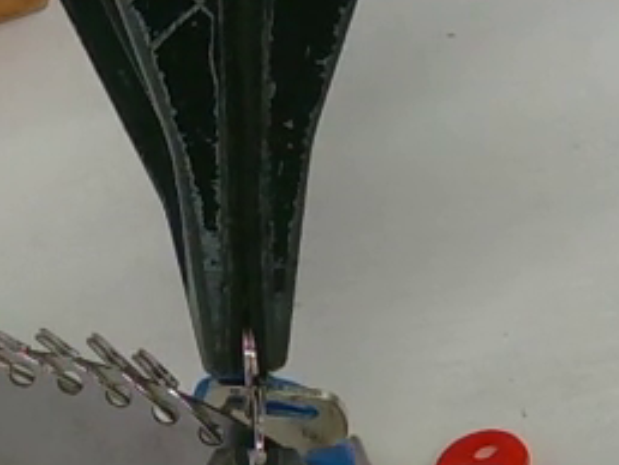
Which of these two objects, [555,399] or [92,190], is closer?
[555,399]

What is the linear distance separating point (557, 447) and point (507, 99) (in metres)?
0.115

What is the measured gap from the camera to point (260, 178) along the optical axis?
0.125 metres

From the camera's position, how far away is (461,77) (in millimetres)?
299

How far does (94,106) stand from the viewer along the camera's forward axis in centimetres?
34.6

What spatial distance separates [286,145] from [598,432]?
0.417 ft

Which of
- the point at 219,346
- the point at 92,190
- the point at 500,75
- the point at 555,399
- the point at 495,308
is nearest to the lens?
the point at 219,346

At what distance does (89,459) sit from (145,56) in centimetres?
7.0

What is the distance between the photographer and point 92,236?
0.998 feet

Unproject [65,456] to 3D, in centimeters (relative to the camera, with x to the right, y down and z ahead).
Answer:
(-4.0, 3.7, 15.0)

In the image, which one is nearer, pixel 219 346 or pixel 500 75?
pixel 219 346

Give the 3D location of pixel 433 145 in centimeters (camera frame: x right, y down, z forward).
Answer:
(3.6, -2.5, 28.5)

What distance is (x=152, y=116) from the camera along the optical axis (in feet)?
0.498

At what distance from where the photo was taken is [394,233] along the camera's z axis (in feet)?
0.878

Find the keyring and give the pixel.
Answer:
(15, 425)

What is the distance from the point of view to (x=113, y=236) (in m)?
0.301

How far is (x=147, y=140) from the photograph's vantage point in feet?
0.502

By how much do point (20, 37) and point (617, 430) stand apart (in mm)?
288
